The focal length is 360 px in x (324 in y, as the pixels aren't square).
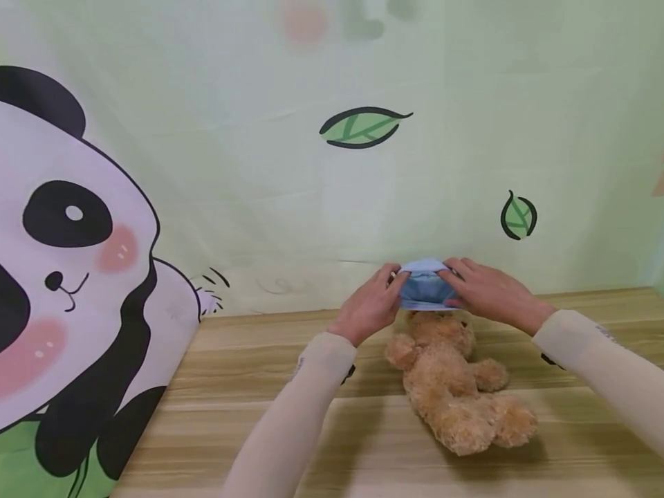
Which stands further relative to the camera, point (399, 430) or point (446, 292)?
point (446, 292)

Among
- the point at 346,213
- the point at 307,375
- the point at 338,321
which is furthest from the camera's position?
the point at 346,213

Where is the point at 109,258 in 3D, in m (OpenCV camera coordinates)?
(-0.361, 0.017, 0.599)

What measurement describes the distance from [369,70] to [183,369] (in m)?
0.707

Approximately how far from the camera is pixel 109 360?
57.5 cm

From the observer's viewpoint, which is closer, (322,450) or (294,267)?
(322,450)

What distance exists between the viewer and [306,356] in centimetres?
48.8

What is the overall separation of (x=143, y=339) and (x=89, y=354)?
0.124 meters

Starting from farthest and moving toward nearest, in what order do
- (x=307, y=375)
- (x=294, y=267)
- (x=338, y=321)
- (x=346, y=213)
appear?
(x=294, y=267), (x=346, y=213), (x=338, y=321), (x=307, y=375)

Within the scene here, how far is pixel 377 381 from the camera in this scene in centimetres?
65.0

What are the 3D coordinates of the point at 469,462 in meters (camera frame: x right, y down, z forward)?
(0.198, 0.342, 0.508)

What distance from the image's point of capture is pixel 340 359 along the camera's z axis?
1.542 feet

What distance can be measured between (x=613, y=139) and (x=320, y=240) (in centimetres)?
50.7

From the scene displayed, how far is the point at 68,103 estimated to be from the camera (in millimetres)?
528

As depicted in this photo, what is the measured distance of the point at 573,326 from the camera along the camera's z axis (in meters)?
0.428

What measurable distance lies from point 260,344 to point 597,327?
0.619 m

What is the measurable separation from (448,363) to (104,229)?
596 mm

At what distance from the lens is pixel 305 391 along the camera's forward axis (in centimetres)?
42.1

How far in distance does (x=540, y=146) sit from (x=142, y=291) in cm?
73.9

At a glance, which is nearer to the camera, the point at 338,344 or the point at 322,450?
the point at 338,344

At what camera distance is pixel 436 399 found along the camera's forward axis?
0.503m

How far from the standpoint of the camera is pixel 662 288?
2.270 ft

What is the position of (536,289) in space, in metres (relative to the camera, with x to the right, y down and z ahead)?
(0.436, 0.096, 0.745)
